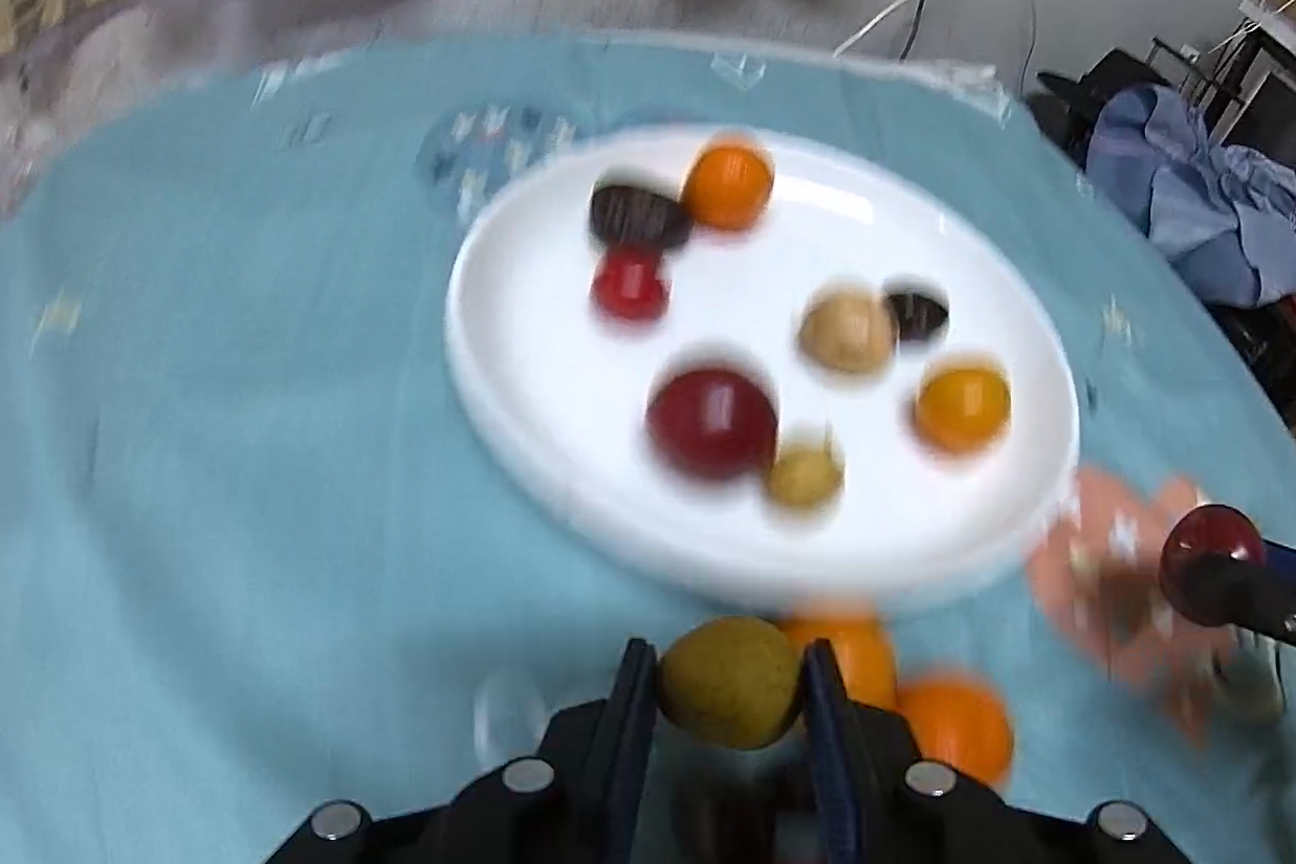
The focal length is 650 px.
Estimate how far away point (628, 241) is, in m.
0.257
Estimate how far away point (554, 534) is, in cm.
19.9
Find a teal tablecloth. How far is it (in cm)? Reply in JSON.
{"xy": [204, 509], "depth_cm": 17.1}
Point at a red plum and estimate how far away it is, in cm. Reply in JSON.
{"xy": [715, 419], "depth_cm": 19.0}
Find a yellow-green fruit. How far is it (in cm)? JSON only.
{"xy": [731, 680], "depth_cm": 11.2}
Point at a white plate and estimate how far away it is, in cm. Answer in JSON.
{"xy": [518, 414], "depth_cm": 19.4}
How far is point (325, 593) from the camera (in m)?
0.171
